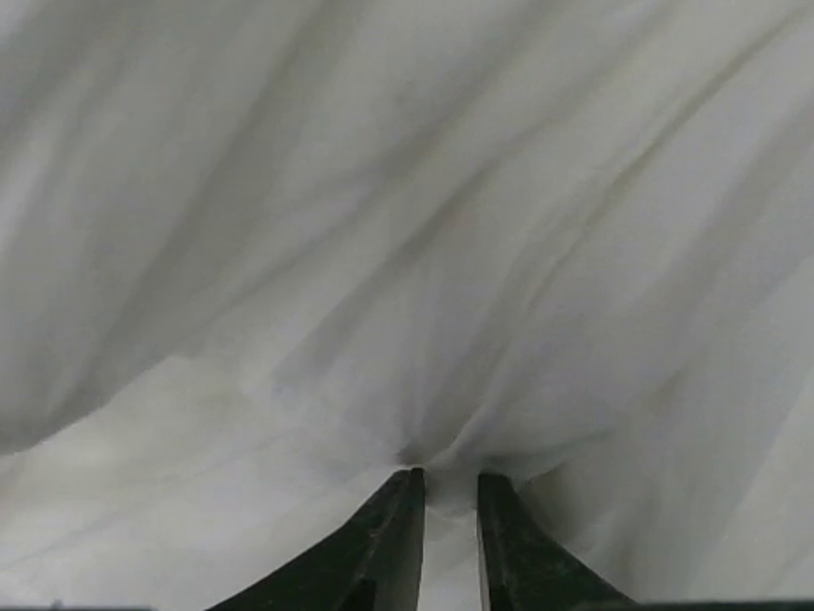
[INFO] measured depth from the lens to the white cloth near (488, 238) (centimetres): 12.1
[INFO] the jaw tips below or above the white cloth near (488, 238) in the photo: below
